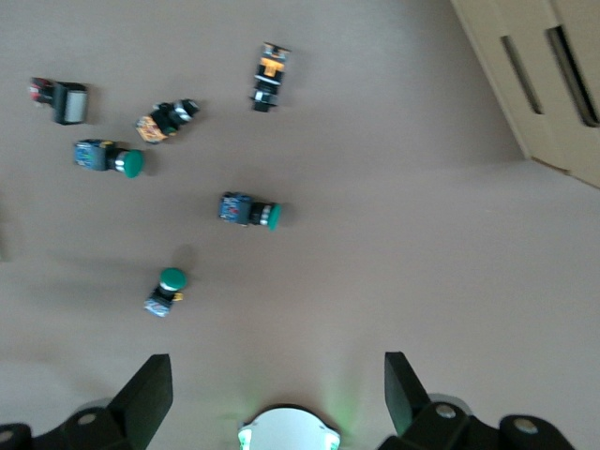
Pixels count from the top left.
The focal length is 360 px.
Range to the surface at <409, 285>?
~552 millimeters
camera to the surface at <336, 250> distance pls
~535 millimeters
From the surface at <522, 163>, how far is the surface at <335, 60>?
~277 millimeters
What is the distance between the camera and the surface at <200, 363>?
~637 millimeters
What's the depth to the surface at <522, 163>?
~470 millimeters
